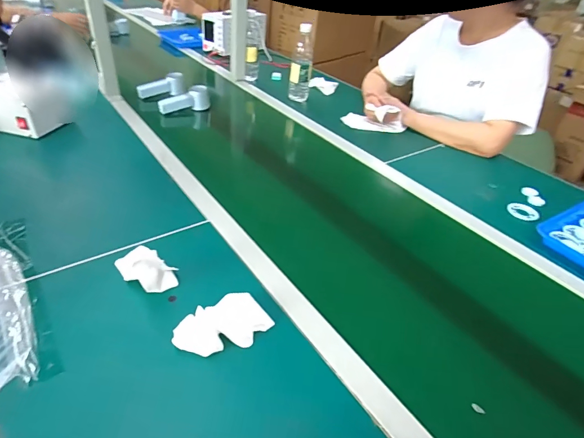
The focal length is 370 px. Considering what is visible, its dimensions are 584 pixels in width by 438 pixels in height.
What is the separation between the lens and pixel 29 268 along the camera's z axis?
0.556 meters

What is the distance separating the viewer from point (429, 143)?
1069 mm

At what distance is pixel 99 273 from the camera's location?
0.553m

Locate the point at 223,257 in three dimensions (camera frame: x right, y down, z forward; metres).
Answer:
(-0.114, 0.064, 0.607)

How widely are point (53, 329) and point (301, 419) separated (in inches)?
13.30

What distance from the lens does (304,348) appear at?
49.0 cm

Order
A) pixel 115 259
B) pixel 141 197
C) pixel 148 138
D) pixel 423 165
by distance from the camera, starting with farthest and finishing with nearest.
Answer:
pixel 423 165
pixel 148 138
pixel 141 197
pixel 115 259

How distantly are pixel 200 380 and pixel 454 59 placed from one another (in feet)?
3.684

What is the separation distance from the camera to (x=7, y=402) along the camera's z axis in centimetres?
39.1

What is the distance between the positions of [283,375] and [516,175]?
0.801m

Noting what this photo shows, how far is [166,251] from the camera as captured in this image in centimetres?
60.6

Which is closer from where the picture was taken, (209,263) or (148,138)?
(209,263)

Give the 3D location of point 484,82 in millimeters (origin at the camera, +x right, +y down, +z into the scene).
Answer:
(531, -379, 1055)

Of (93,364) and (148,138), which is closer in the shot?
(93,364)

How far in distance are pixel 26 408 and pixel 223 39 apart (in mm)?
1490

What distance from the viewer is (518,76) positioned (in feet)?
3.240

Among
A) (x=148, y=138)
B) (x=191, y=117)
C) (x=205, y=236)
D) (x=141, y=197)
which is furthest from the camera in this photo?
(x=191, y=117)

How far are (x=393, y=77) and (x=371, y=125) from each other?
0.284 meters

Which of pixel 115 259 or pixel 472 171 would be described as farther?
pixel 472 171

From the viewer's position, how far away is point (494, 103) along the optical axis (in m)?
1.026

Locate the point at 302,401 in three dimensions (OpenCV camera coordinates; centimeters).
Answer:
(1.2, 21.6, 44.0)

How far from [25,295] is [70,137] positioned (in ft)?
1.754

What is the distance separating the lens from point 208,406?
1.369ft
